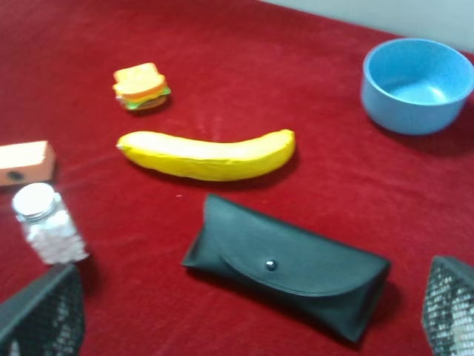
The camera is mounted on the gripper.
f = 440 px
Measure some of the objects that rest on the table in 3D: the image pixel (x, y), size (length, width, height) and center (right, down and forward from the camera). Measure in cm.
clear glass jar: [48, 226]; [3.7, 3.0, 8.4]; [-16.0, 4.4, 39.5] cm
yellow banana: [166, 153]; [18.5, 5.1, 3.5]; [-3.2, -2.1, 47.0] cm

